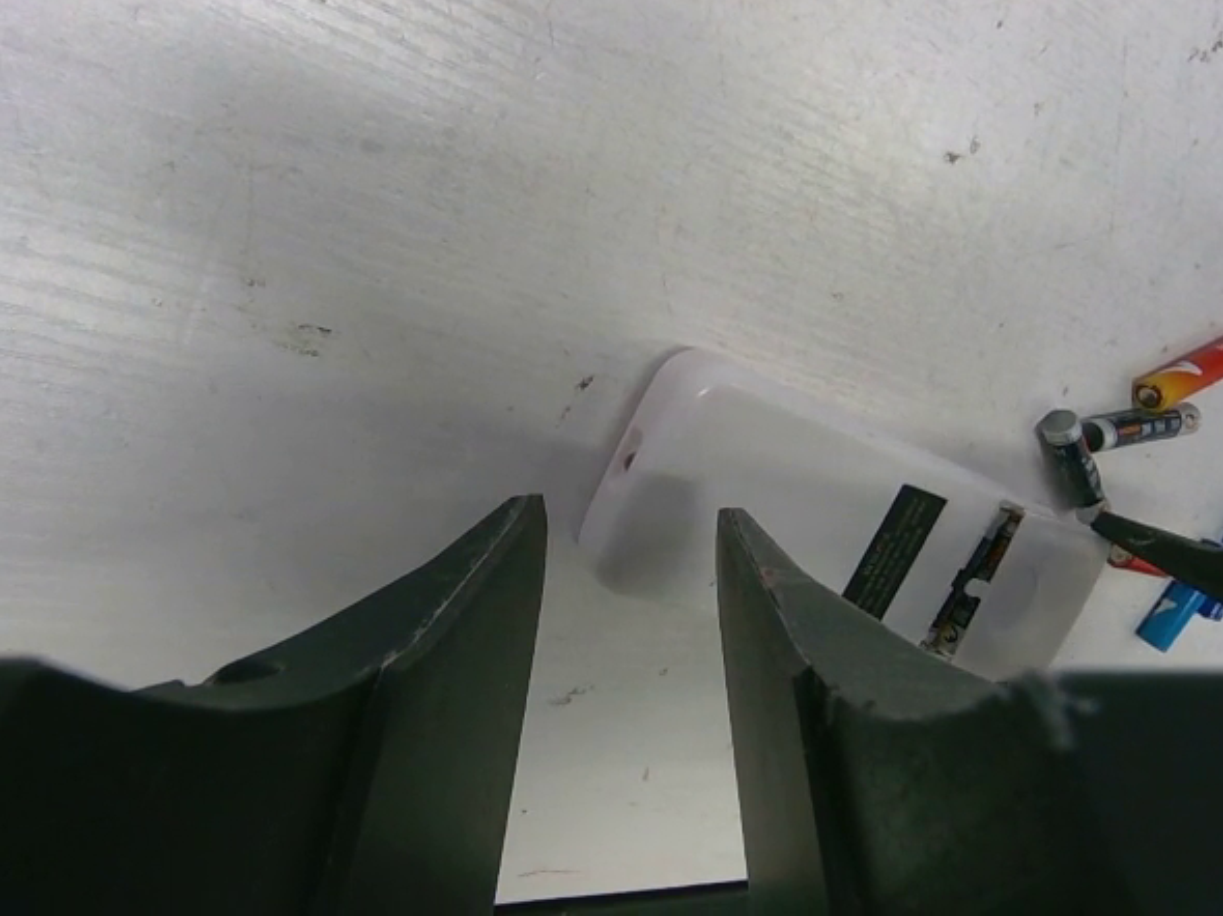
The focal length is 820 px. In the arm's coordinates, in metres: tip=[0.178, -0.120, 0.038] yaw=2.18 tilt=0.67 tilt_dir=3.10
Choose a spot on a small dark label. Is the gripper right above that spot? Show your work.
Small dark label: at (900, 537)
Going straight down, the gripper lands at: (577, 467)
Gap right in the picture ≈ 0.075 m
Gap up in the picture ≈ -0.024 m
Picture right, in the arm's axes = (cos(yaw), sin(yaw)) = (cos(2.18), sin(2.18)) = (-0.572, 0.820)
Picture up, in the arm's axes = (-sin(yaw), cos(yaw)) = (-0.820, -0.572)
Move = gap right · picture right + gap up · picture up = 0.075 · (-0.572, 0.820) + (-0.024) · (-0.820, -0.572) = (-0.023, 0.075) m
Target = tip + move = (0.178, -0.120) + (-0.023, 0.075) = (0.155, -0.045) m
Length of the move = √((-0.023)² + 0.075²) = 0.078 m
Lined up (within 0.02 m)? 0.078 ≥ 0.02, so no
